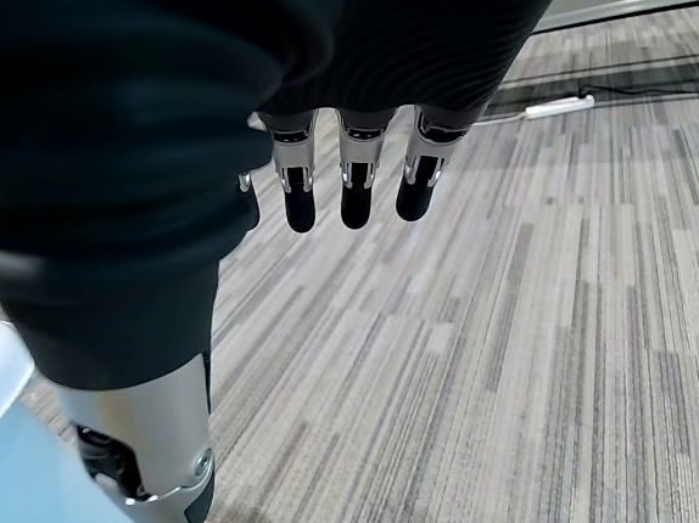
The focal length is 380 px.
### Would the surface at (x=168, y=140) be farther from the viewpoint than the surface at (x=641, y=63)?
No

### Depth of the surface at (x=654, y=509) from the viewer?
That's 0.424 m.

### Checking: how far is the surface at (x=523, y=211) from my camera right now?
It's roughly 0.933 m from the lens.

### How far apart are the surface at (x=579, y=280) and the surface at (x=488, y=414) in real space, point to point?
My estimate is 0.331 m.

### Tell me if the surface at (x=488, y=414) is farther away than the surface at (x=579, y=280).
No

